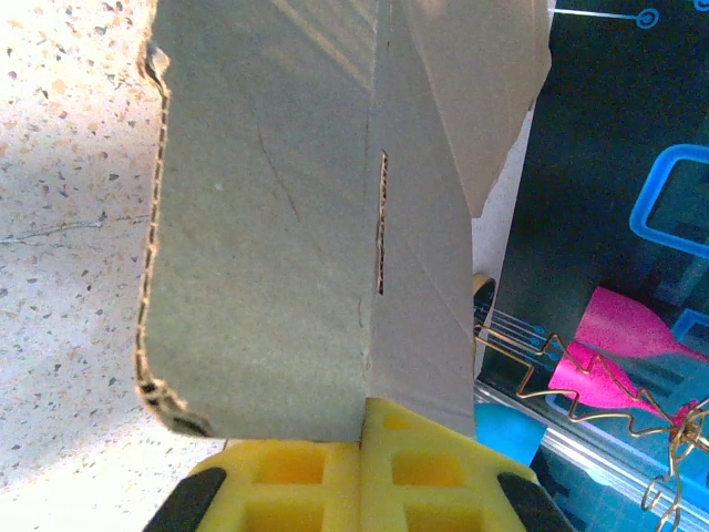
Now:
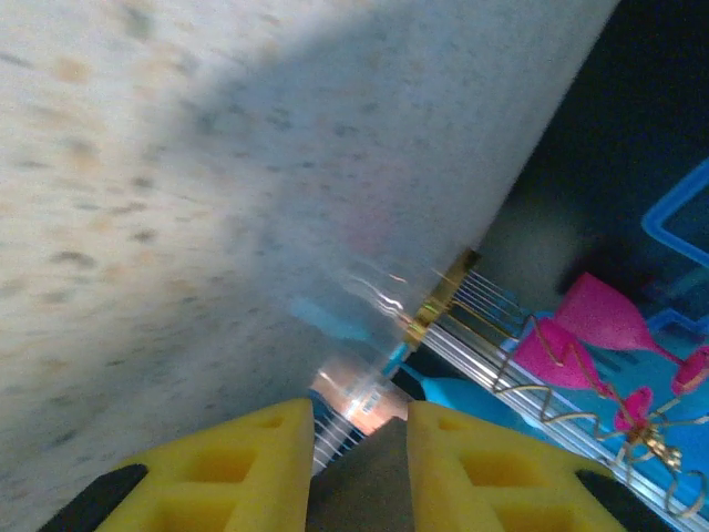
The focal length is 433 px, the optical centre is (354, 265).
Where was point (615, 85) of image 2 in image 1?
[567, 113]
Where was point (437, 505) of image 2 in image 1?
on the gripper
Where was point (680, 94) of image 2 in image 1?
[618, 109]
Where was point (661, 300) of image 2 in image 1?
[677, 303]
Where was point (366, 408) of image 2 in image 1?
hidden
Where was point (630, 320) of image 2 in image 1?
[649, 324]
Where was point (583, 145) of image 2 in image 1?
[559, 167]
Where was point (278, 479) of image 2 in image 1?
on the gripper
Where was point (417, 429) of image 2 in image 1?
on the gripper
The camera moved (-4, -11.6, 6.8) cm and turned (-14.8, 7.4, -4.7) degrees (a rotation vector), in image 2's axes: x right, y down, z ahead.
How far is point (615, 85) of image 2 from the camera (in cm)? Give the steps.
Match in image 1: (567, 113)
Lens distortion: small
Corrected for the turn = (567, 113) rotated by (14.8, -7.4, 4.7) degrees = (540, 4)
Shift in y = 4 - 85 = -81 px
Pixels from centre = 4 - 265 = -261 px
Depth = (focal length * move down - pixels from centre * move ahead) / shift = (433 * (-11.6) - (-261) * 6.8) / (-81) = (-5022.8 - (-1774.8)) / (-81) = -3248 / (-81) = 40.1 cm
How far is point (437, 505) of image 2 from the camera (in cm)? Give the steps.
Match in image 1: it moves with the camera, so can't triangulate
Estimated depth ≈ 6.4 cm
